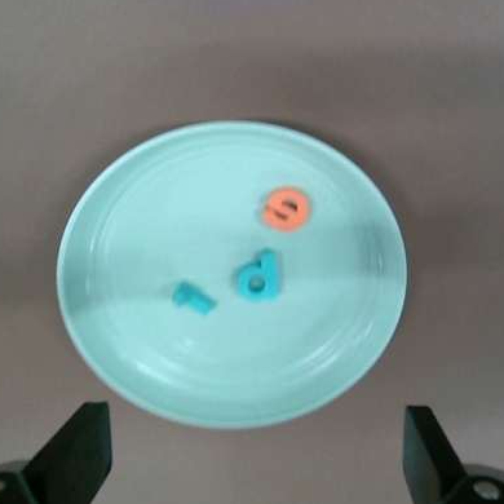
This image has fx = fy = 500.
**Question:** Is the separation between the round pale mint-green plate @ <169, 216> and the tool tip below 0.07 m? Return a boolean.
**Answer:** False

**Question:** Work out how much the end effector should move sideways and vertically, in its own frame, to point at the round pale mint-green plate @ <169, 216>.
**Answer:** 0.060 m to the left, then 0.055 m up

